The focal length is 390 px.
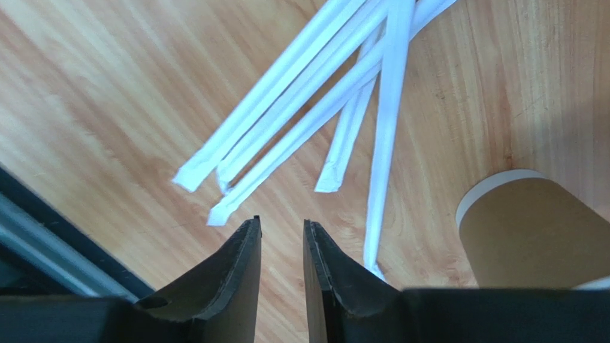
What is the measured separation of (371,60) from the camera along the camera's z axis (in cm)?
18.0

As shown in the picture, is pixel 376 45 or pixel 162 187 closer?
pixel 376 45

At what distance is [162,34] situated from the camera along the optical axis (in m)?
0.173

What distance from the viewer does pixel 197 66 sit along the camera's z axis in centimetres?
18.4

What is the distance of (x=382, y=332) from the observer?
0.133 feet

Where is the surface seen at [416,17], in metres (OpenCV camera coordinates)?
(0.048, -0.066, 0.170)

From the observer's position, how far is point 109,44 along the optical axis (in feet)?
0.567

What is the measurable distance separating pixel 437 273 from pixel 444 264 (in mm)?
11

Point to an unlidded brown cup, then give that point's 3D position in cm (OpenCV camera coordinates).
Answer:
(533, 238), at (11.6, 3.4, 20.2)

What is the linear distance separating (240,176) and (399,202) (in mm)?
102

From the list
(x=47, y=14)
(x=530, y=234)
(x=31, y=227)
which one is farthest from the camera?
(x=31, y=227)

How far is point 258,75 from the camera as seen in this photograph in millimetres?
189

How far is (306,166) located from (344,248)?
0.257 feet

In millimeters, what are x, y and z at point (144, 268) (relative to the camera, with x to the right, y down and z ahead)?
(-114, 69, 265)

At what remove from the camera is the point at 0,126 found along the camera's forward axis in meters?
0.191

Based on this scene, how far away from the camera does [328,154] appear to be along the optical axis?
0.716 ft

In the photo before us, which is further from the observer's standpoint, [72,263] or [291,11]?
[72,263]

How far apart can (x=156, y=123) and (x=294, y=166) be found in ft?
0.259

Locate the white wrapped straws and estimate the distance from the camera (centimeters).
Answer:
[335, 85], 18.9 centimeters
